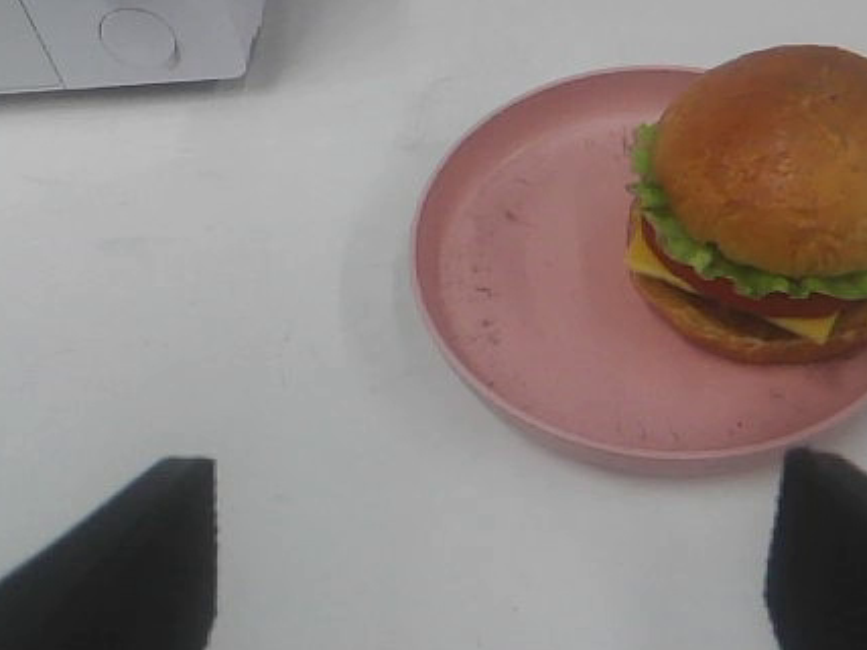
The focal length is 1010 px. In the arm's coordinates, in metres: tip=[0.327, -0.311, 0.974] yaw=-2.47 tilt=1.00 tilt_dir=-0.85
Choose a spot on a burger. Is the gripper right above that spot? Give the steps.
Burger: at (794, 202)
Going straight down, the gripper lands: below the image
Gap right in the image ≈ 0.096 m
Gap up in the image ≈ 0.172 m
Image right, in the arm's axes = (cos(yaw), sin(yaw)) = (cos(-2.47), sin(-2.47)) = (-0.783, -0.622)
Image up, in the arm's axes = (-sin(yaw), cos(yaw)) = (0.622, -0.783)
Move = gap right * image right + gap up * image up = 0.096 * (-0.783, -0.622) + 0.172 * (0.622, -0.783) = (0.032, -0.194) m
New position = tip + move = (0.327, -0.311) + (0.032, -0.194) = (0.359, -0.505) m
Distance to move = sqrt(0.032^2 + (-0.194)^2) = 0.197 m
Lined up (within 0.02 m)? 0.197 >= 0.02, so no
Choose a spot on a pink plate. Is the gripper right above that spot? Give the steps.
Pink plate: at (537, 283)
Going straight down, the gripper lands: below the image
Gap right in the image ≈ 0.008 m
Gap up in the image ≈ 0.207 m
Image right, in the arm's axes = (cos(yaw), sin(yaw)) = (cos(-2.47), sin(-2.47)) = (-0.783, -0.622)
Image up, in the arm's axes = (-sin(yaw), cos(yaw)) = (0.622, -0.783)
Move = gap right * image right + gap up * image up = 0.008 * (-0.783, -0.622) + 0.207 * (0.622, -0.783) = (0.122, -0.167) m
New position = tip + move = (0.327, -0.311) + (0.122, -0.167) = (0.449, -0.478) m
Distance to move = sqrt(0.122^2 + (-0.167)^2) = 0.207 m
Lined up (within 0.02 m)? 0.207 >= 0.02, so no
